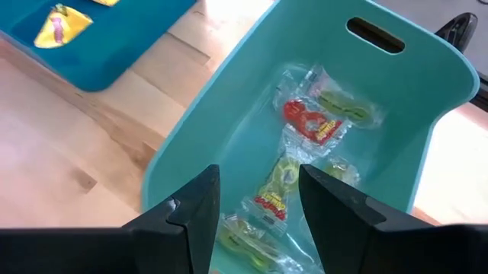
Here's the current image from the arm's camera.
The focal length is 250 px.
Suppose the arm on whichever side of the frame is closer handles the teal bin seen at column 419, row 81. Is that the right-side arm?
Yes
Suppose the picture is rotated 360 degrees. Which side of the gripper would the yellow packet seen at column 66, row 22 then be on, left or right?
Left
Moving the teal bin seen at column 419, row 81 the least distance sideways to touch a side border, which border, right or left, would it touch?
Right
